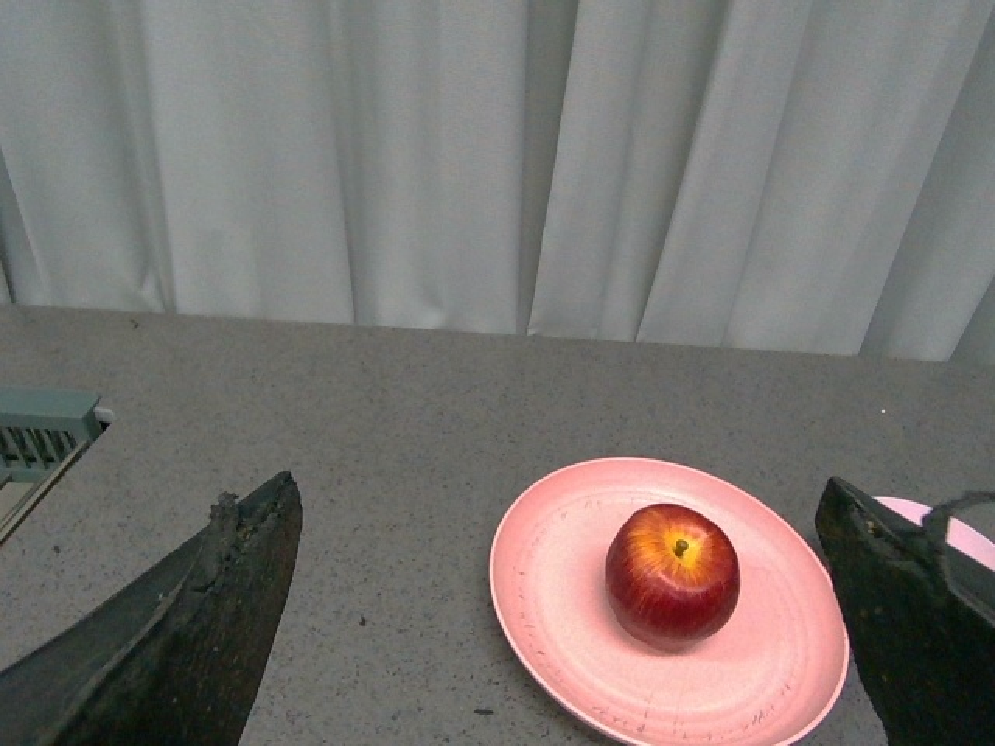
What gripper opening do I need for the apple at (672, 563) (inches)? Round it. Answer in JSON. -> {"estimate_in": 3}
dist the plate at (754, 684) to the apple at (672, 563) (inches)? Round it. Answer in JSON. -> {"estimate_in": 4}
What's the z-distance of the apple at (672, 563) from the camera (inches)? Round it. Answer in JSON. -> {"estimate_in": 14}
